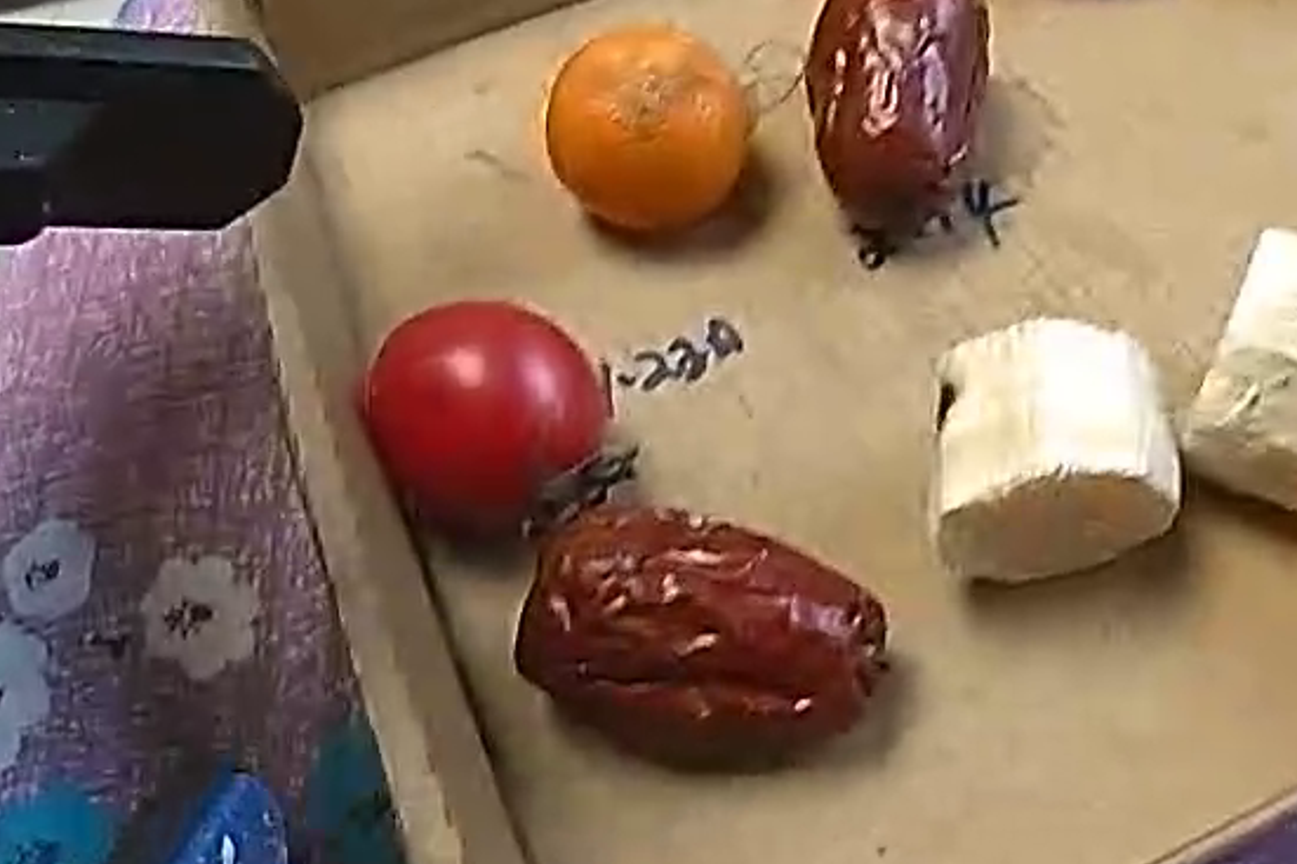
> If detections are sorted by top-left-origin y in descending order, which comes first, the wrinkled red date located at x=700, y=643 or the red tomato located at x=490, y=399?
the wrinkled red date
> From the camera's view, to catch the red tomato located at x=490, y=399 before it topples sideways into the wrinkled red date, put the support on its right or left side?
right
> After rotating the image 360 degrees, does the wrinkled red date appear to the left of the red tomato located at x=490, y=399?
no
